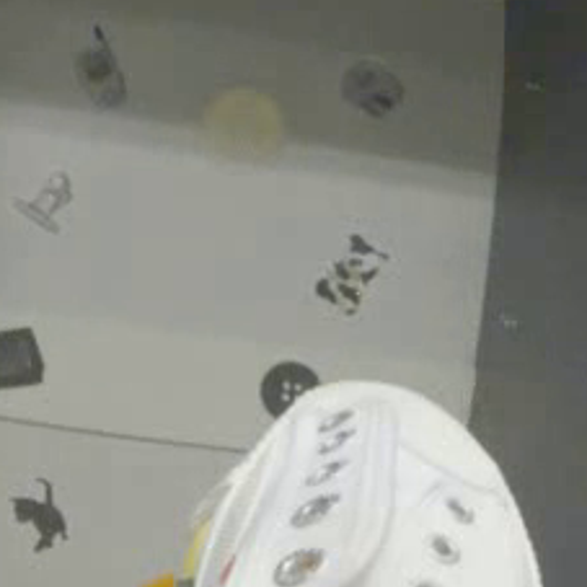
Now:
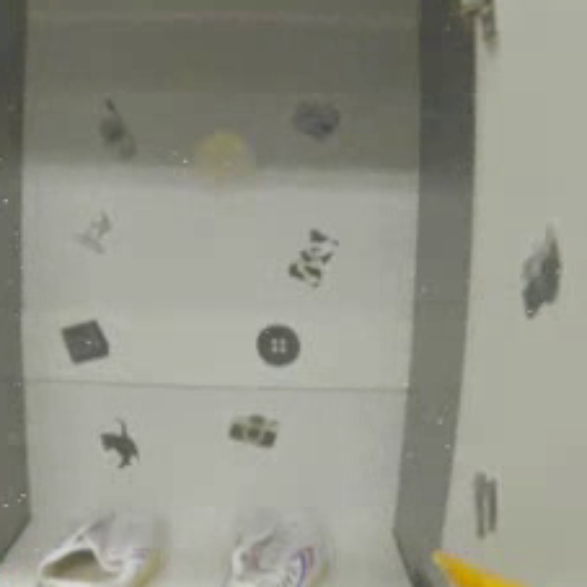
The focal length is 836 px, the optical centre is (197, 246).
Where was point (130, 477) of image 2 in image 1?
[49, 565]
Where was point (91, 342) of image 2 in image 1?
[19, 360]
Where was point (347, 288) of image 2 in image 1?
[393, 320]
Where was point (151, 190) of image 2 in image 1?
[138, 146]
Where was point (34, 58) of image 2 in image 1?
out of view
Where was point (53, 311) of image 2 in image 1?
out of view
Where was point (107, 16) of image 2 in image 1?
out of view
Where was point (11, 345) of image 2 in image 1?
out of view
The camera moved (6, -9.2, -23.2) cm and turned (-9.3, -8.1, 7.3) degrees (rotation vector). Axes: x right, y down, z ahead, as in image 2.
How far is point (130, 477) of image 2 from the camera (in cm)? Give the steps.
In image 1: (49, 565)
Lens distortion: too large to triangulate
Depth by eye ≈ 73.7 cm
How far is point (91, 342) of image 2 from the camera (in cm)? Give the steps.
In image 1: (19, 360)
Lens distortion: too large to triangulate
Depth by eye ≈ 72.8 cm
